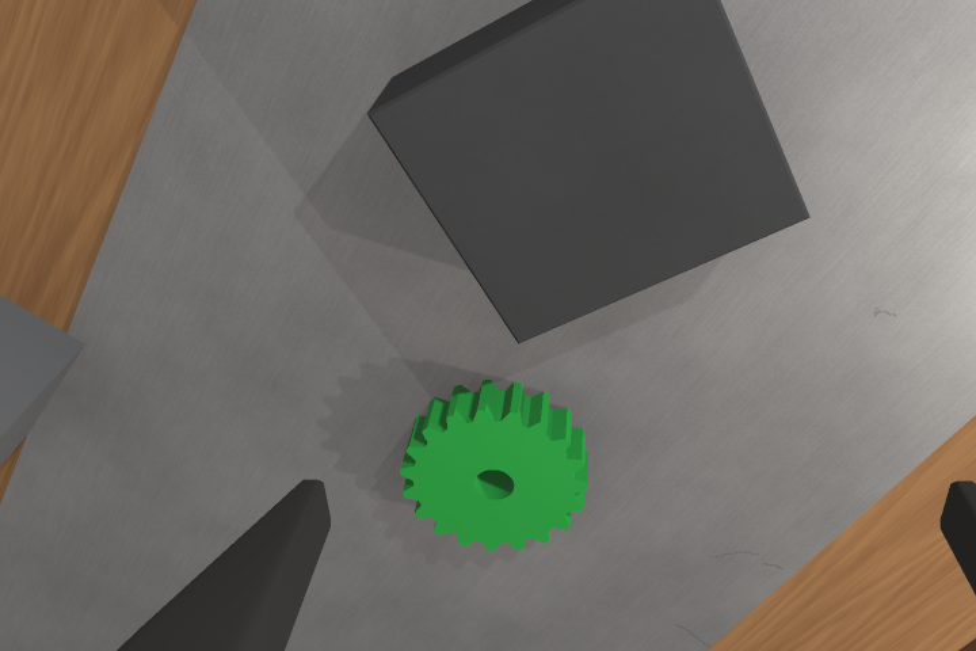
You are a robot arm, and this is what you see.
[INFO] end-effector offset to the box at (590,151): Left: 0.3 in; up: 1.5 in; forward: 3.0 in
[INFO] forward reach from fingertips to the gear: 3.7 in
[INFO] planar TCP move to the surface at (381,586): Left: 3.3 in; down: 5.7 in
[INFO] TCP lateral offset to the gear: Left: 1.4 in
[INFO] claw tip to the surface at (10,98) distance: 7.8 in
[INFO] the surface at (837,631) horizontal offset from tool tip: Right: 3.5 in
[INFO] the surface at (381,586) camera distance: 12.8 in
